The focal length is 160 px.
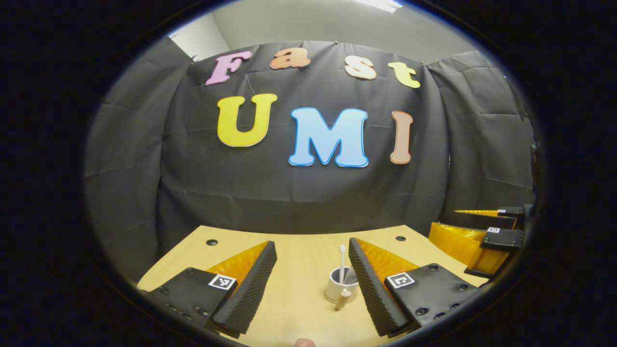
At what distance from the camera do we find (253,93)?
0.649 m

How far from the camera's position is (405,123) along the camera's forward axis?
69.9 centimetres

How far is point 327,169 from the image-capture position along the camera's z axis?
72.9 centimetres

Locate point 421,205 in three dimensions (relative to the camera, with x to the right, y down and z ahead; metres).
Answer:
(0.607, 0.166, 0.667)

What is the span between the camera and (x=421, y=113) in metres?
0.663

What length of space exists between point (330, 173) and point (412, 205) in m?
0.504

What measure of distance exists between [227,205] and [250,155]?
31.3 cm

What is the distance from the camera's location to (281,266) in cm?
44.7

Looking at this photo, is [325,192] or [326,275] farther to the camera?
[325,192]

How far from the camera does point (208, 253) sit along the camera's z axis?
43.8 centimetres

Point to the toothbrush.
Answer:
(342,268)

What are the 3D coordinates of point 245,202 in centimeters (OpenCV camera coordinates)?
(-31.6, 13.5, 70.5)

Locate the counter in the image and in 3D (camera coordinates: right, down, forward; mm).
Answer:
(299, 251), at (-39, 333, 554)

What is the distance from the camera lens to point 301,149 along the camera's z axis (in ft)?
2.278

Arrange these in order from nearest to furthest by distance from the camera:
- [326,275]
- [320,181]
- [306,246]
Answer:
[326,275] < [306,246] < [320,181]

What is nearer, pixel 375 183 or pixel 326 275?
pixel 326 275

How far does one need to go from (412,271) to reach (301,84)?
2.821 feet

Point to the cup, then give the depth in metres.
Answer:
[338,287], 0.248 metres

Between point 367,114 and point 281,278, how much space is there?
0.882 m

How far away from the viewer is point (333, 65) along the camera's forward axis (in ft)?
2.129
